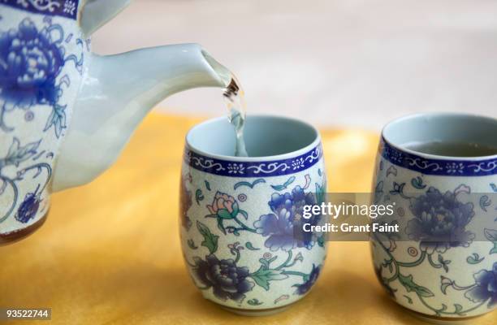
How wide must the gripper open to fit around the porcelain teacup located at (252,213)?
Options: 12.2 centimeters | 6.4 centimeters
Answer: 6.4 centimeters
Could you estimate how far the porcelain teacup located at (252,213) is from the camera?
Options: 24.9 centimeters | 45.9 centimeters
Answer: 45.9 centimeters
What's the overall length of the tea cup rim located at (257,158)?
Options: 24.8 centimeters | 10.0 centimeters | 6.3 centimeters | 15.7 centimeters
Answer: 6.3 centimeters
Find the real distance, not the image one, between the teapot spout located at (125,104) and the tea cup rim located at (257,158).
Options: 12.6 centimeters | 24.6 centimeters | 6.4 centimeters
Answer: 6.4 centimeters
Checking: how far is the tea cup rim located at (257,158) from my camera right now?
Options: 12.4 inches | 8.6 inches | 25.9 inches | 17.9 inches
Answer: 17.9 inches
